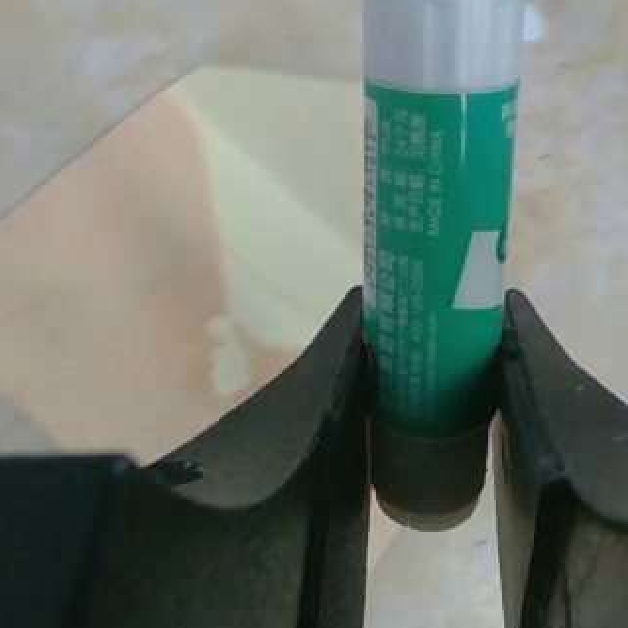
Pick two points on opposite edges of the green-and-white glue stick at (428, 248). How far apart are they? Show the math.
Real span ≈ 1.8 cm
Edge pixels: (365, 248), (505, 249)
Span in pixels = √((505 - 365)² + (249 - 248)²) = 140 px
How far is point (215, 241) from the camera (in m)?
0.293
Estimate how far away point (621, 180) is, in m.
0.374
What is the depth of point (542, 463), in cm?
8.4
